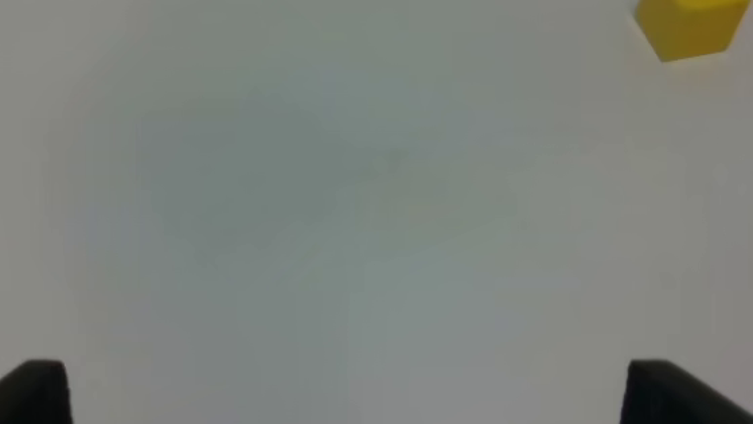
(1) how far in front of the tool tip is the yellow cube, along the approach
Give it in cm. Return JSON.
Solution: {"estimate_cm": 33.8}
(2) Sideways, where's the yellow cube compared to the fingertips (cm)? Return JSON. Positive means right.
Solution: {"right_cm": 19.2}
